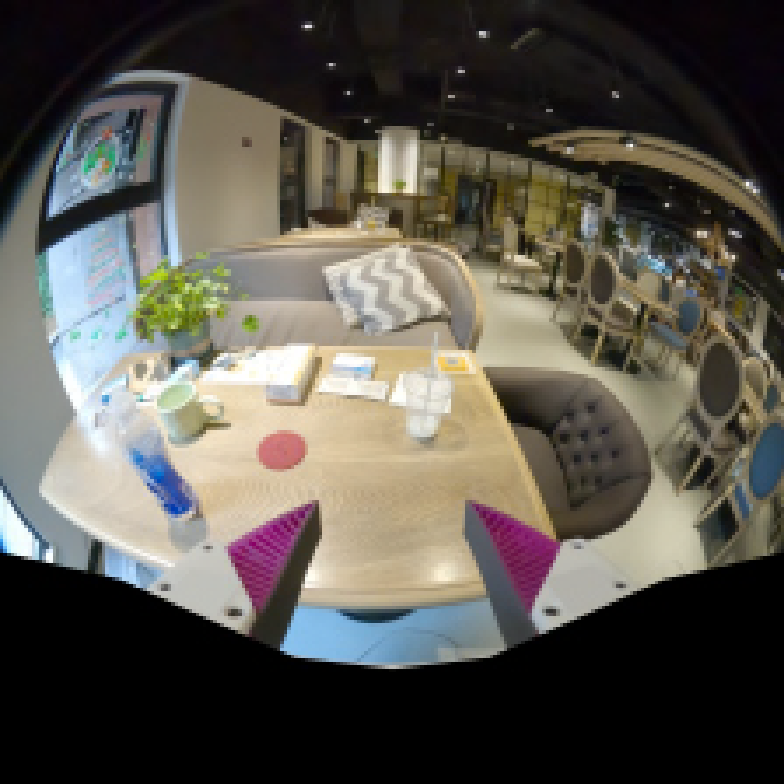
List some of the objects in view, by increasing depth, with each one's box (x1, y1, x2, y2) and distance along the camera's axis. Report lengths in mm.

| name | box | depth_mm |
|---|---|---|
| blue bottle | [108, 388, 200, 522] | 280 |
| light green mug | [158, 382, 224, 441] | 467 |
| clear plastic cup | [402, 368, 455, 441] | 500 |
| red round coaster | [259, 430, 304, 469] | 517 |
| green potted plant | [133, 259, 259, 360] | 578 |
| tissue box | [266, 343, 315, 402] | 629 |
| dark tufted armchair | [486, 368, 651, 539] | 804 |
| zigzag patterned pillow | [343, 248, 452, 336] | 1366 |
| zigzag patterned pillow | [322, 245, 399, 329] | 1463 |
| gray sofa | [192, 242, 483, 350] | 1564 |
| round back chair | [588, 252, 620, 318] | 1986 |
| round back chair | [564, 238, 588, 290] | 2441 |
| zigzag patterned pillow | [357, 203, 388, 228] | 3530 |
| green potted plant | [602, 217, 623, 252] | 4439 |

